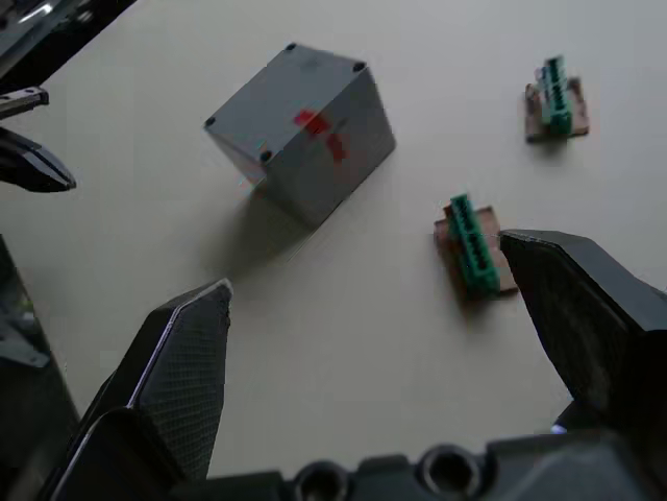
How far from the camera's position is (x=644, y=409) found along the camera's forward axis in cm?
6.0

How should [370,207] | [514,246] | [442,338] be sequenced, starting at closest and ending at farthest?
[514,246] < [442,338] < [370,207]

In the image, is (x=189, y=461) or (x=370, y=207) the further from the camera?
(x=370, y=207)

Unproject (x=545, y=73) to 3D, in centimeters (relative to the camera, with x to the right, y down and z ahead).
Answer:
(11.6, -9.6, 22.2)

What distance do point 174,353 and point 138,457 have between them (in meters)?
0.02

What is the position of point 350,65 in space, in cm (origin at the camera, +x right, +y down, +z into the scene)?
(0.9, -9.9, 22.0)

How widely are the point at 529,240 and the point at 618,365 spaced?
32 millimetres

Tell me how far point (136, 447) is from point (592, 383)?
75 mm

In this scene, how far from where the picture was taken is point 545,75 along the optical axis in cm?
22.1

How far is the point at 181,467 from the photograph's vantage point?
0.07m

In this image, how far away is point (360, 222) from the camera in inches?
9.87

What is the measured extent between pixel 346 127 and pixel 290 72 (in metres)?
0.05

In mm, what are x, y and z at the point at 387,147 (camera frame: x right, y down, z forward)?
(34, -64, 259)

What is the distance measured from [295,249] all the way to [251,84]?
0.10 metres

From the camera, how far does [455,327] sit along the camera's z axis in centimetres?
19.6

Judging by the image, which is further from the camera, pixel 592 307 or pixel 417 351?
pixel 417 351

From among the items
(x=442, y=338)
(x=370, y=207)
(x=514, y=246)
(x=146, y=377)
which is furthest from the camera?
(x=370, y=207)

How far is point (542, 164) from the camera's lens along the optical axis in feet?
0.72

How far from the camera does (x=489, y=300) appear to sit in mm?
196

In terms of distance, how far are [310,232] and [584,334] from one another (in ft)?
0.66

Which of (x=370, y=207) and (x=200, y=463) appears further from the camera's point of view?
(x=370, y=207)

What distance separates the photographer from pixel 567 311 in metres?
0.07

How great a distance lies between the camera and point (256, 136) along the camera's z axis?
0.719 feet
